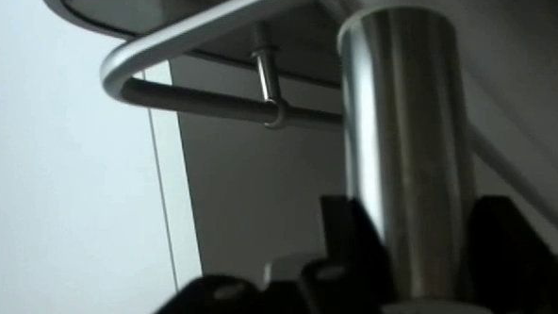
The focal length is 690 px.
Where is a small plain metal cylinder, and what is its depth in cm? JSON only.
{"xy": [403, 93], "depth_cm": 15.8}
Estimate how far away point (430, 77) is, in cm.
16.1
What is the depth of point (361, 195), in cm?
15.6
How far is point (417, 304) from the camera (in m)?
0.142
